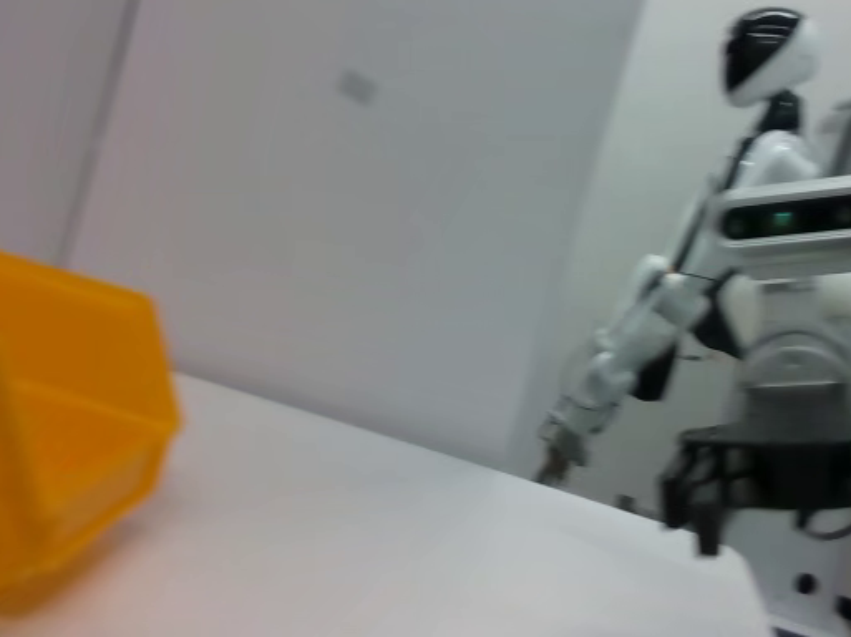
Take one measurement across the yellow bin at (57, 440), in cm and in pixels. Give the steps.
Actual size ≈ 14.7 cm
Edge pixels: (77, 276), (77, 574)
Size in pixels = 574 − 276 = 298 px
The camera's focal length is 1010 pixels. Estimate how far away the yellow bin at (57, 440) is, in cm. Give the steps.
Distance = focal length × actual size / size in pixels = 1010 × 14.7 / 298 = 49.8 cm
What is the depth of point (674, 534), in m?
0.78
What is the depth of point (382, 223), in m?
0.82
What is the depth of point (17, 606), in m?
0.44
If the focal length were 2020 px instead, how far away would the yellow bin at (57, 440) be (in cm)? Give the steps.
Distance = focal length × actual size / size in pixels = 2020 × 14.7 / 298 = 99.6 cm
